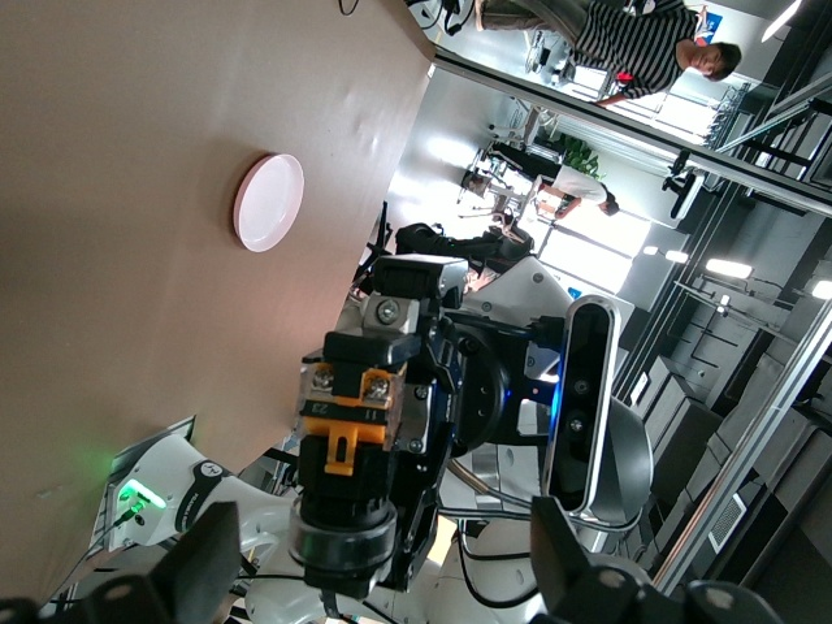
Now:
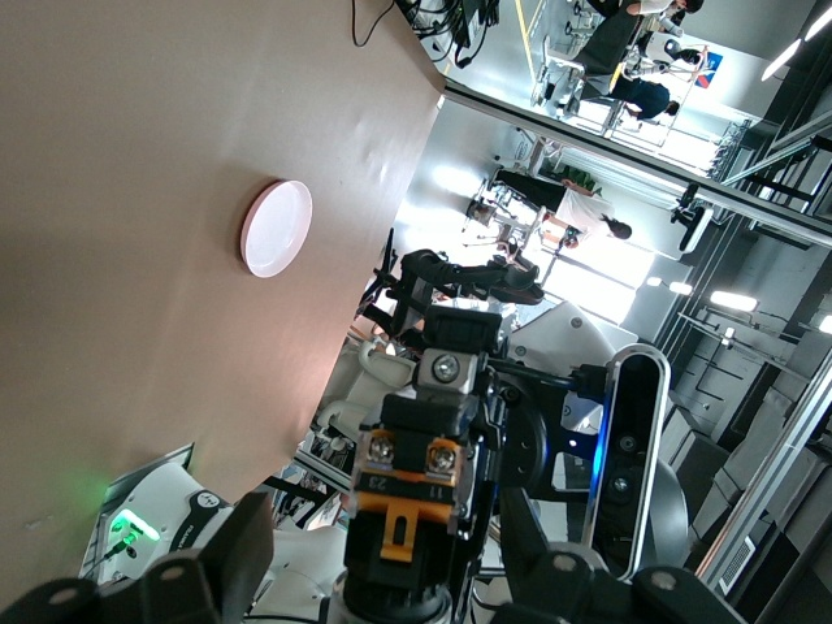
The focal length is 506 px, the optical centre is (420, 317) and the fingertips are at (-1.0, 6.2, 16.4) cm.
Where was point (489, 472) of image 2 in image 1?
[450, 415]
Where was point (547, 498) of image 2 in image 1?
[513, 442]
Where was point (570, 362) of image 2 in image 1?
[530, 314]
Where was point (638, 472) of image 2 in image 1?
[593, 413]
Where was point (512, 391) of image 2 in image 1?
[473, 342]
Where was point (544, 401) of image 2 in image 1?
[505, 351]
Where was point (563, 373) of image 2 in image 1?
[523, 324]
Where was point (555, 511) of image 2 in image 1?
[526, 457]
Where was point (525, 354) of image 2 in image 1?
[491, 309]
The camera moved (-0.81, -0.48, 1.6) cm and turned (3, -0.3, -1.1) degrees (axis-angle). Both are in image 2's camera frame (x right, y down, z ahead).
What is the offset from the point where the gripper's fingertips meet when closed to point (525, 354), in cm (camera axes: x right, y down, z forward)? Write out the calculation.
In image 1: (491, 309)
Lens distortion: small, but the shift is too small to rely on once the turn is undone
Depth by eye ≈ 21.7 cm
Right of the camera = (x - centre x) * depth / focal length = (525 - 420) * 21.7 / 506 = 4.5 cm
Down from the camera = (y - centre y) * depth / focal length = (354 - 317) * 21.7 / 506 = 1.6 cm
Offset = (right, down, depth) - fingertips = (4.5, 1.6, 21.7) - (-1.0, 6.2, 16.4) = (5.5, -4.6, 5.3) cm
Between the fingers? no
